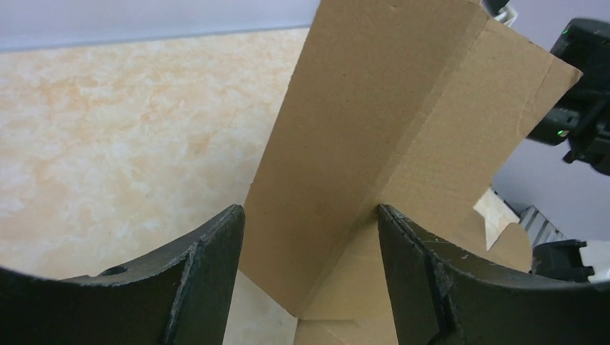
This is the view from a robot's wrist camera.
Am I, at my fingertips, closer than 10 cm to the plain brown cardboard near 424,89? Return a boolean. true
